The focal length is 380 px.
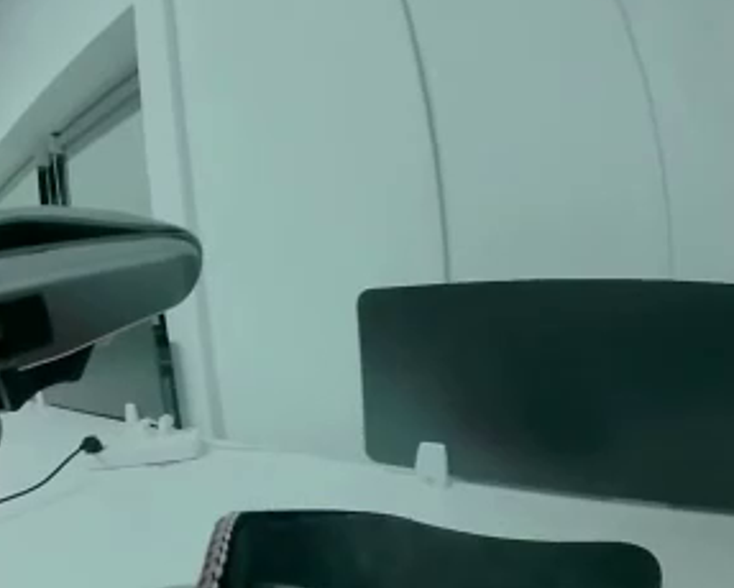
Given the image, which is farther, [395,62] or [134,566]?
[395,62]

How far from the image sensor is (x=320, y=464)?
53.8 cm

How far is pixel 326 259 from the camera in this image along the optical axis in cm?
64.5

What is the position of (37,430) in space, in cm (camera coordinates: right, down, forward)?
(-80.4, 31.3, 67.3)

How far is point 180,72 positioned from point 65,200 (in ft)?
2.693

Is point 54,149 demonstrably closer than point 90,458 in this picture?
No

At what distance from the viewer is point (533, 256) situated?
54.9 centimetres

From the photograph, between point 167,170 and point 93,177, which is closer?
point 167,170

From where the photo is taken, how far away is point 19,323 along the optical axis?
0.086 m

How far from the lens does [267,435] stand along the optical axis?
0.698 meters

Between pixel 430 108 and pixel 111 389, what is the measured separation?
85.2 centimetres

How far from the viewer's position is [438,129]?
0.583 m

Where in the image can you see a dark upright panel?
(655, 397)

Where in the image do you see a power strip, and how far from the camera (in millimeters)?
(126, 438), 564 millimeters

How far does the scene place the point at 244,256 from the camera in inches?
27.50

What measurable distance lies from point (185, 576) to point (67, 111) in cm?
143.2

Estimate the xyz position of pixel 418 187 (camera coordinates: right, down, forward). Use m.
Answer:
(0.077, -0.155, 0.596)

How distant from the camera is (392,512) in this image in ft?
1.346

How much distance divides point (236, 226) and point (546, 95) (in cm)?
53.5
